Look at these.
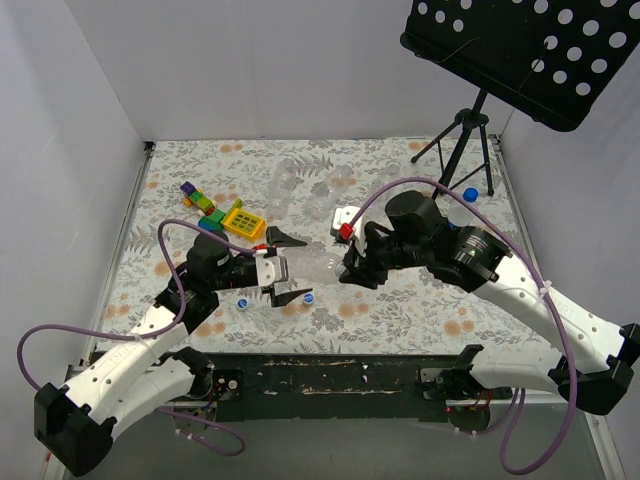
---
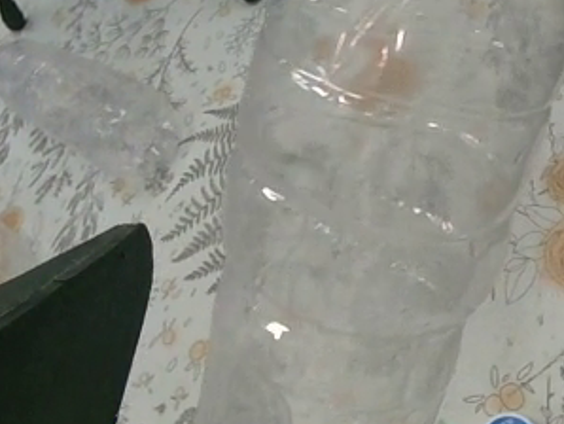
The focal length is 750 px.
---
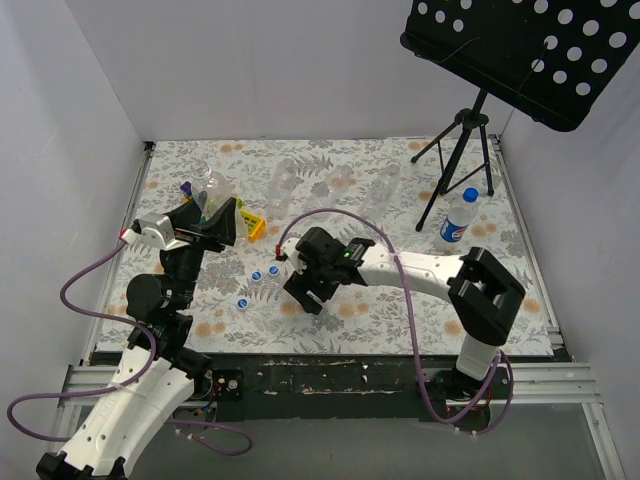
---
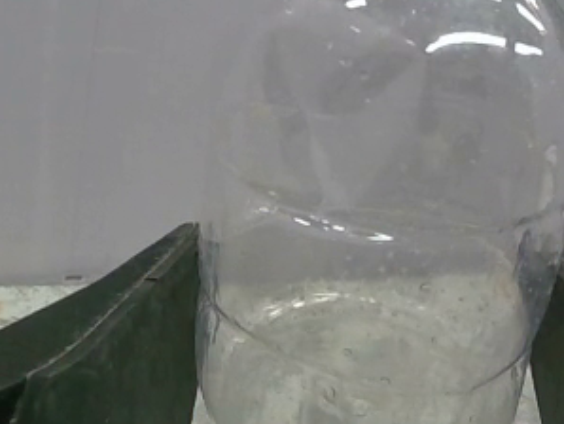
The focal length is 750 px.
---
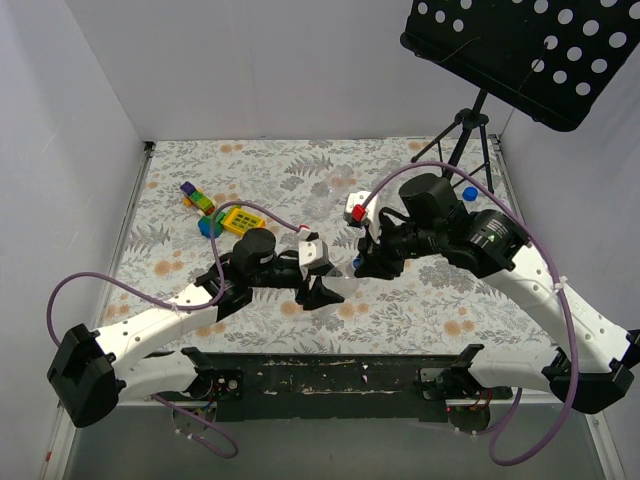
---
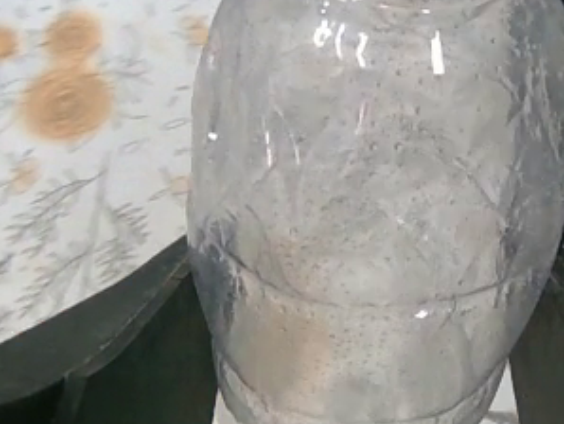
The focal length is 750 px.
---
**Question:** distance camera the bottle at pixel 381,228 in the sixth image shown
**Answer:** ~9 cm

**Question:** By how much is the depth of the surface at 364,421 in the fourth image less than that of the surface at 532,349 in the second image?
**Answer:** 24 cm

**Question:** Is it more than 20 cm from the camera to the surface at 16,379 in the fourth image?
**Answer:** no

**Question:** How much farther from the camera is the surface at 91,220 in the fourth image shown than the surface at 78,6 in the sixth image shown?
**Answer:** 32 cm

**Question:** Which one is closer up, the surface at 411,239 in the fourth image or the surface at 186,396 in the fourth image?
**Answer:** the surface at 411,239 in the fourth image

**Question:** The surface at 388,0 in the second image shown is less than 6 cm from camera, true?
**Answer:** no

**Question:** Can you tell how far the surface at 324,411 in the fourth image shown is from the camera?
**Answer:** ~11 cm

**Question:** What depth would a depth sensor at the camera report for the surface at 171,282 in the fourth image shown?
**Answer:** ~12 cm

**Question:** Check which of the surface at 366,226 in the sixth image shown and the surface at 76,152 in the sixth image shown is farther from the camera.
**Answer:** the surface at 76,152 in the sixth image shown

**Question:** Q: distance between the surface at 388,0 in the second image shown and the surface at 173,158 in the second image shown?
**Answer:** ~41 cm

